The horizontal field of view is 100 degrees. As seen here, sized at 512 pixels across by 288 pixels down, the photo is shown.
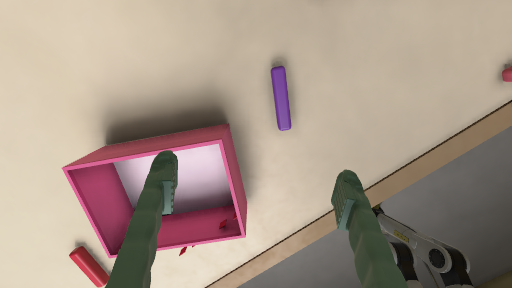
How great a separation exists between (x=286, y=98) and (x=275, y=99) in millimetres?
17

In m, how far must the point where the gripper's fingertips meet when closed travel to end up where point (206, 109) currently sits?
0.215

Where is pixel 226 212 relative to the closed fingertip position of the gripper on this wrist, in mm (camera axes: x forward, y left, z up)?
(216, 55, -97)

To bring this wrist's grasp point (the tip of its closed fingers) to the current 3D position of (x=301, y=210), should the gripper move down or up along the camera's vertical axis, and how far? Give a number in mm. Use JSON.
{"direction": "down", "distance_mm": 103}

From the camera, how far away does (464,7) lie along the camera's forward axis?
31.0cm

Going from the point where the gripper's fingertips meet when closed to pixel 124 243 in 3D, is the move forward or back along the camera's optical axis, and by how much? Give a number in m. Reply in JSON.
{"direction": "back", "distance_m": 0.089}

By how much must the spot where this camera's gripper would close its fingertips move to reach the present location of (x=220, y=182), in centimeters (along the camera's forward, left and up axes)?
(21.9, 6.6, -4.3)

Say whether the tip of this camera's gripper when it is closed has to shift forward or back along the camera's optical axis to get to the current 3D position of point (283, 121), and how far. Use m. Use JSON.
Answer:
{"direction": "forward", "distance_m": 0.165}

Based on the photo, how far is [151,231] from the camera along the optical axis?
9.5 centimetres

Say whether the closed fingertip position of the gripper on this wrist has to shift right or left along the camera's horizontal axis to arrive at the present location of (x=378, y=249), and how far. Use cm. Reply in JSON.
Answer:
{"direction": "right", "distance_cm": 5.6}

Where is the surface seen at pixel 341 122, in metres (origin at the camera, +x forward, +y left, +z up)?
(0.364, -0.145, 0.036)

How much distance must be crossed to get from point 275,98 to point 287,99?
0.061 feet

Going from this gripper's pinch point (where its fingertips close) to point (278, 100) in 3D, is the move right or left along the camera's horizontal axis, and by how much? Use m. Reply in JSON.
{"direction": "right", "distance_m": 0.033}

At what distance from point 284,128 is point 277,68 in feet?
0.301

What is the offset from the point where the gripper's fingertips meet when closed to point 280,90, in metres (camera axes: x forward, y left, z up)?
(0.150, -0.036, 0.108)

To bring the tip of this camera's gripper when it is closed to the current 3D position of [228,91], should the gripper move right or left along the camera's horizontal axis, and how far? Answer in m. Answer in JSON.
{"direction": "left", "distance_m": 0.045}

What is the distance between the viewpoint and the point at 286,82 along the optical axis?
323 mm

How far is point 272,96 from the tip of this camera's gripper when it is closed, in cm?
20.5

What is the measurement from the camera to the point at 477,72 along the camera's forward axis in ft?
1.115

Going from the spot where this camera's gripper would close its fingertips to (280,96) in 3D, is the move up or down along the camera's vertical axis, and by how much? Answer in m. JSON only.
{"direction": "up", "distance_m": 0.100}
